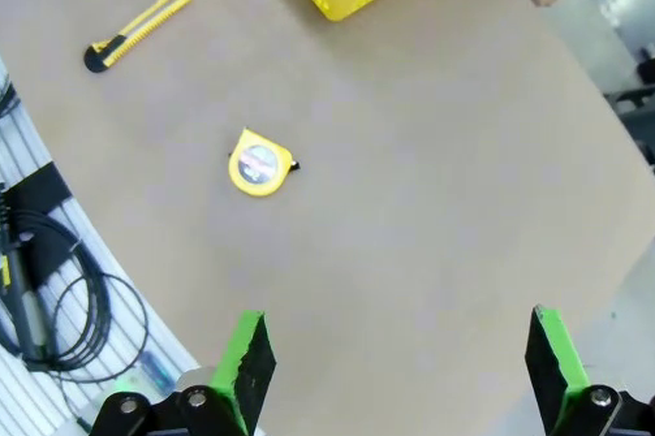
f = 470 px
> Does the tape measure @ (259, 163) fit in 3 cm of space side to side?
no
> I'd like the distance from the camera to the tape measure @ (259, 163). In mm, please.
458 mm
